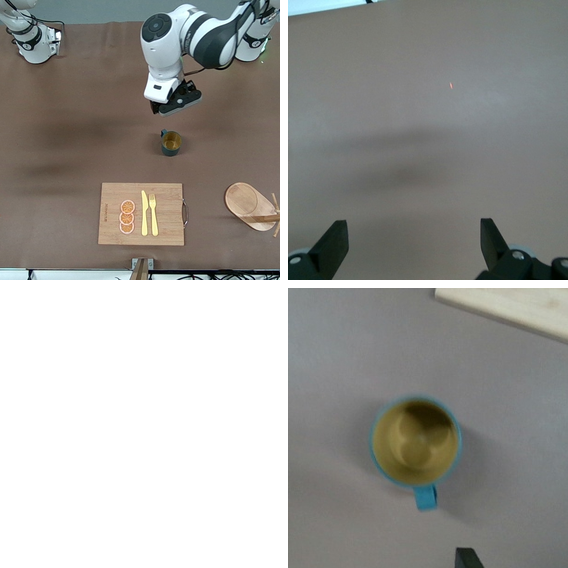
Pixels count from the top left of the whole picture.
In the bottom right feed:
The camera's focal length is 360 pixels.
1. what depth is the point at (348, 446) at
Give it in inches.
16.6 in.
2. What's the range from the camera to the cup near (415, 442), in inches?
16.3 in.
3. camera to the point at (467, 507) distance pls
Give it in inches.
16.3 in.
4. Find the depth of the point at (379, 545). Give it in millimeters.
417 mm.
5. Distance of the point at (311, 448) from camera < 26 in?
Yes.
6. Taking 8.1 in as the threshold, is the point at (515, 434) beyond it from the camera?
Yes.
